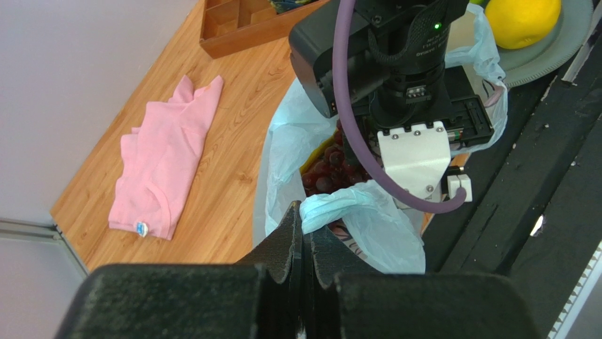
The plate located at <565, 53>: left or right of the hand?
right

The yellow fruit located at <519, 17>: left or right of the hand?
right

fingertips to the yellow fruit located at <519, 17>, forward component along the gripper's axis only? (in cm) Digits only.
28.5

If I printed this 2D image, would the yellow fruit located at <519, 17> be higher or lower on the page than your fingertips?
higher

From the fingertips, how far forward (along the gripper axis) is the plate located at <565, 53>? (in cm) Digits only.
27.6

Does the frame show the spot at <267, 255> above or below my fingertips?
below

